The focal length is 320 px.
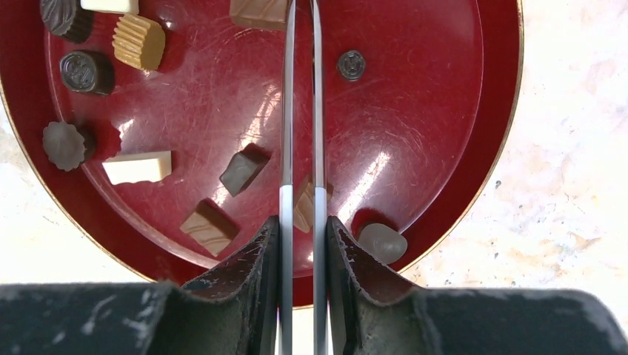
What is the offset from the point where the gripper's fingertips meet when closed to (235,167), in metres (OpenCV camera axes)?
(-0.044, -0.028, 0.046)

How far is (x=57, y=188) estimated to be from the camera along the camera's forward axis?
0.201 m

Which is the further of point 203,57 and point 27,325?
point 203,57

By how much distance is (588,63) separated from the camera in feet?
0.683

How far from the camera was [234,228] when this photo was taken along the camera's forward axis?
8.98 inches

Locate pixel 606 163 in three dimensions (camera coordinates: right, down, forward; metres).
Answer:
(0.207, -0.012, 0.225)

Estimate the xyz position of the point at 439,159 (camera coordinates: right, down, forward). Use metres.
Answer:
(0.086, -0.014, 0.220)

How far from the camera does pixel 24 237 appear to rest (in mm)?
236

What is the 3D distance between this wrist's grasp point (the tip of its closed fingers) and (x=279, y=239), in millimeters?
26

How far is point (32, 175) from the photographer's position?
225mm

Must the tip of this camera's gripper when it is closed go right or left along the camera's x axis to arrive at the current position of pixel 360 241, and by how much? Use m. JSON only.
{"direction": "right", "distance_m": 0.035}

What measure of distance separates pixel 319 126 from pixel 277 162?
0.245 feet

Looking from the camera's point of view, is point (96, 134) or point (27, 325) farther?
point (96, 134)

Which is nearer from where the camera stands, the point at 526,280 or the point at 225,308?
the point at 225,308

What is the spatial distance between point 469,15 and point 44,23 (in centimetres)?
25.4

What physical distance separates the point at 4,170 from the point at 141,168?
11.2 cm

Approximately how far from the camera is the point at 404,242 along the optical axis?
21.5 cm

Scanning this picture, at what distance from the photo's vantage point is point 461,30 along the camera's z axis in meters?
0.200

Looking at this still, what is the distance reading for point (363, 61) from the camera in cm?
19.6

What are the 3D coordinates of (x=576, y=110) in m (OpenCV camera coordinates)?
(0.179, -0.047, 0.216)

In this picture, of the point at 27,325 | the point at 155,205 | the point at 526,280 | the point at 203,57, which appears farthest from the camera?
the point at 526,280

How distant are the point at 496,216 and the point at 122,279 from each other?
287mm

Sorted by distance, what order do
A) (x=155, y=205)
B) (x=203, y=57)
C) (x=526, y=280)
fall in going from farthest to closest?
(x=526, y=280)
(x=155, y=205)
(x=203, y=57)

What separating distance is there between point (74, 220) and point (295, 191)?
0.143 metres

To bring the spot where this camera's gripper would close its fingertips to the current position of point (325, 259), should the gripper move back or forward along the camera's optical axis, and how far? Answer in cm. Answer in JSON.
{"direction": "back", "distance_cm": 2.2}

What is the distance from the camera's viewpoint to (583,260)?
0.798ft
